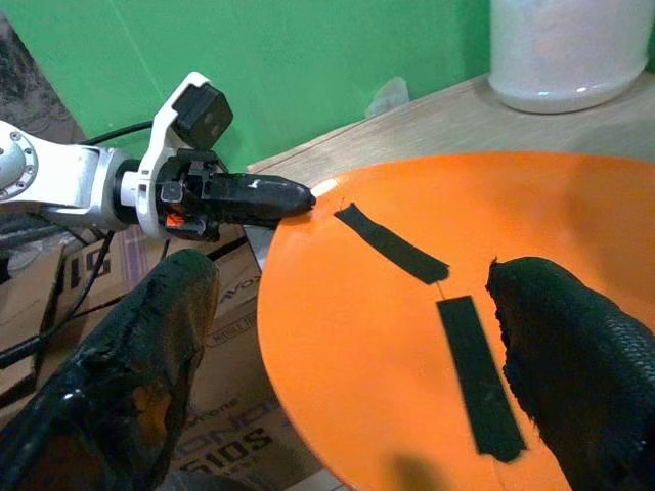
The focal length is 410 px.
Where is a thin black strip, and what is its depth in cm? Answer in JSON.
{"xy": [496, 432], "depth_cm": 16.0}
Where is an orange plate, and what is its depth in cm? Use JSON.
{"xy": [358, 358], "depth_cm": 20.3}
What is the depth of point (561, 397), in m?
0.073
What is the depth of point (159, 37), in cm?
32.4
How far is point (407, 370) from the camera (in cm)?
19.3
